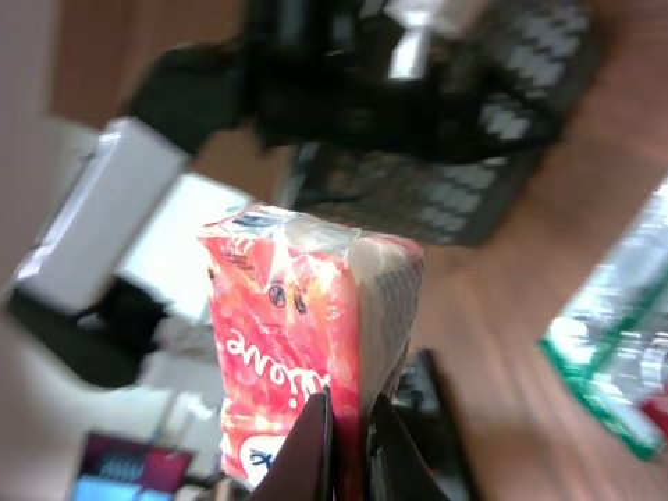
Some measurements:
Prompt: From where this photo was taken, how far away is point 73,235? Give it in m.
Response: Somewhere near 0.349 metres.

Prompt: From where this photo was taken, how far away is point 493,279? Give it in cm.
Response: Around 57.0 centimetres.

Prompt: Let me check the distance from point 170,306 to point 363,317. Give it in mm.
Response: About 413 millimetres.

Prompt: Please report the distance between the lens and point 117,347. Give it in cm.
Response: Somewhere near 39.3 centimetres.

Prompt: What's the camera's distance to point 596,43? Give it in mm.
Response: Its depth is about 504 millimetres.

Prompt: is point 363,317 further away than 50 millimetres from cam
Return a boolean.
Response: True

